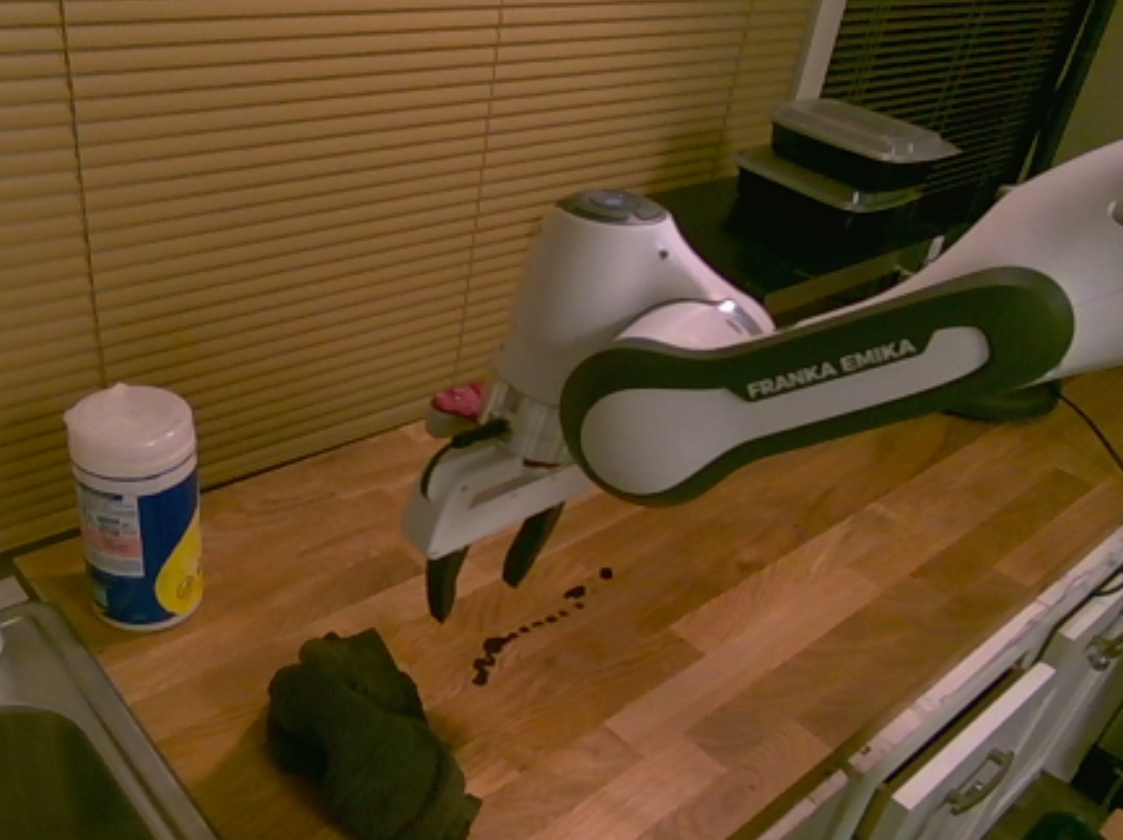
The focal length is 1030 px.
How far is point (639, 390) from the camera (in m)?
0.563
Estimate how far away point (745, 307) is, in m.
0.642
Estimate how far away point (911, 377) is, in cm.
50.9
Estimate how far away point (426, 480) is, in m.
0.713
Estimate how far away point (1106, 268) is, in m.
0.480
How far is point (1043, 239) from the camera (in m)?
0.489
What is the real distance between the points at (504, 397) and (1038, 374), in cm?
32.1
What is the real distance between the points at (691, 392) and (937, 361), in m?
0.118
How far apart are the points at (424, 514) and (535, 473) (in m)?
0.095
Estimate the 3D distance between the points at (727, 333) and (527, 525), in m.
0.286
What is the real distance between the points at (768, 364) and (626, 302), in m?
0.134
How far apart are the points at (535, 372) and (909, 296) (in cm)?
24.3
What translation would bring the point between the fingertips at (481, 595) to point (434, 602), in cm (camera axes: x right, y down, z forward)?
-3.9, 0.3, -3.1
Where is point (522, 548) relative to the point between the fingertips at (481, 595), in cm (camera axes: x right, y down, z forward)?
3.5, -3.8, 0.6
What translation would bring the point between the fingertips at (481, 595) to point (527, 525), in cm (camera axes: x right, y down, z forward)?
3.8, -5.8, -0.7
